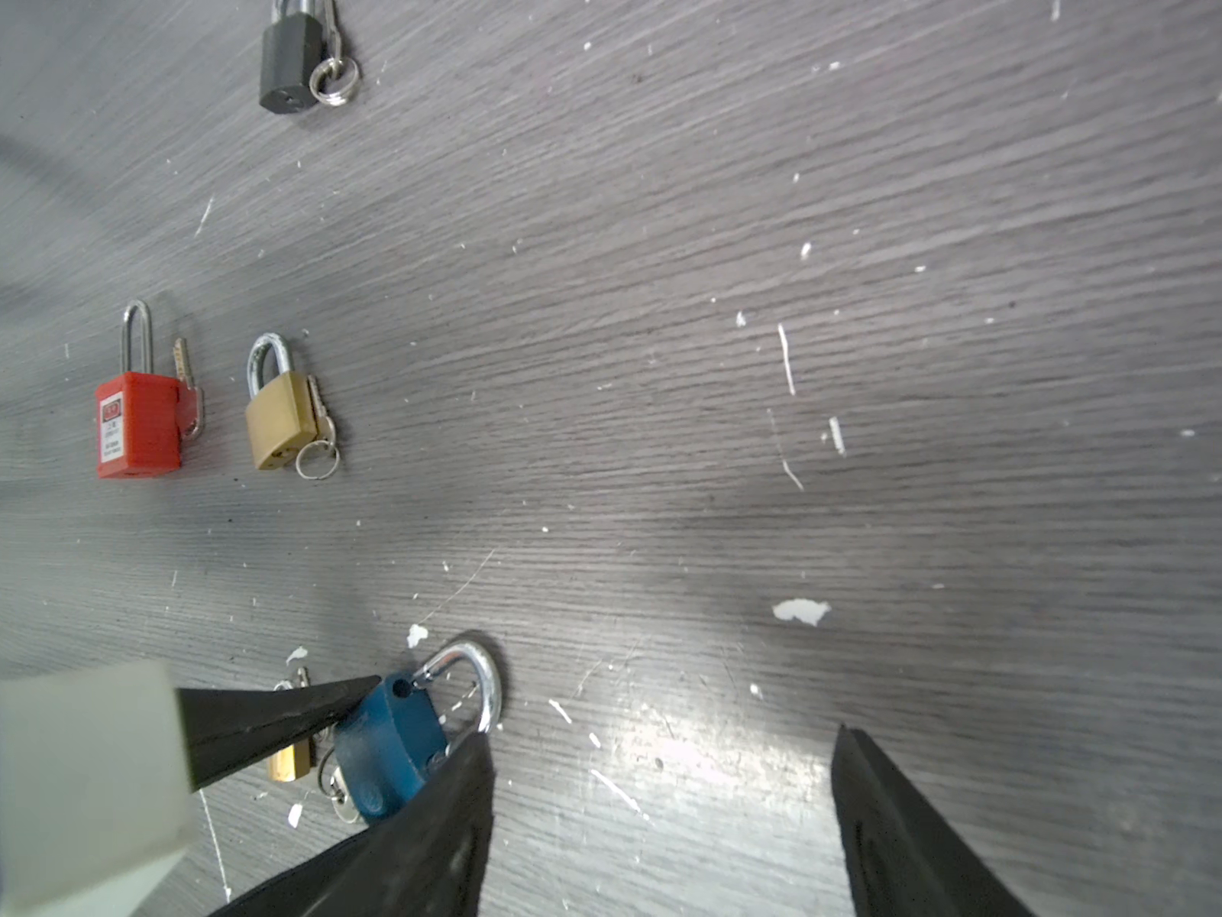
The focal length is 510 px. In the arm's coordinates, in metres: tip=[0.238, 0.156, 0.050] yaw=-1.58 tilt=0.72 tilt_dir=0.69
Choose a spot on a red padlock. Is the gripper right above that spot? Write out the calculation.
Red padlock: at (152, 415)
Where the gripper would land: (740, 686)
Offset right in the image ≈ -0.302 m
Offset up in the image ≈ 0.084 m
Image right, in the arm's axes = (cos(yaw), sin(yaw)) = (cos(-1.58), sin(-1.58)) = (-0.009, -1.000)
Image up, in the arm's axes = (-sin(yaw), cos(yaw)) = (1.000, -0.009)
Move = offset right × image right + offset up × image up = -0.302 × (-0.009, -1.000) + 0.084 × (1.000, -0.009) = (0.087, 0.301) m
Target = tip + move = (0.238, 0.156) + (0.087, 0.301) = (0.325, 0.457) m
Distance to move = √(0.087² + 0.301²) = 0.313 m
Lined up (within 0.02 m)? 0.313 ≥ 0.02, so no
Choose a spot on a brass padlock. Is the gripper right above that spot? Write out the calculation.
Brass padlock: at (279, 412)
Where the gripper would land: (740, 686)
Offset right in the image ≈ -0.188 m
Offset up in the image ≈ 0.077 m
Image right, in the arm's axes = (cos(yaw), sin(yaw)) = (cos(-1.58), sin(-1.58)) = (-0.009, -1.000)
Image up, in the arm's axes = (-sin(yaw), cos(yaw)) = (1.000, -0.009)
Move = offset right × image right + offset up × image up = -0.188 × (-0.009, -1.000) + 0.077 × (1.000, -0.009) = (0.079, 0.187) m
Target = tip + move = (0.238, 0.156) + (0.079, 0.187) = (0.317, 0.343) m
Distance to move = √(0.079² + 0.187²) = 0.203 m
Lined up (within 0.02 m)? 0.203 ≥ 0.02, so no
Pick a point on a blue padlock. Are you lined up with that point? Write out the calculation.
Blue padlock: at (391, 743)
Where the gripper would land: (740, 686)
Offset right in the image ≈ -0.113 m
Offset up in the image ≈ -0.029 m
Image right, in the arm's axes = (cos(yaw), sin(yaw)) = (cos(-1.58), sin(-1.58)) = (-0.009, -1.000)
Image up, in the arm's axes = (-sin(yaw), cos(yaw)) = (1.000, -0.009)
Move = offset right × image right + offset up × image up = -0.113 × (-0.009, -1.000) + (-0.029) × (1.000, -0.009) = (-0.028, 0.113) m
Target = tip + move = (0.238, 0.156) + (-0.028, 0.113) = (0.210, 0.269) m
Distance to move = √((-0.028)² + 0.113²) = 0.116 m
Lined up (within 0.02 m)? 0.116 ≥ 0.02, so no
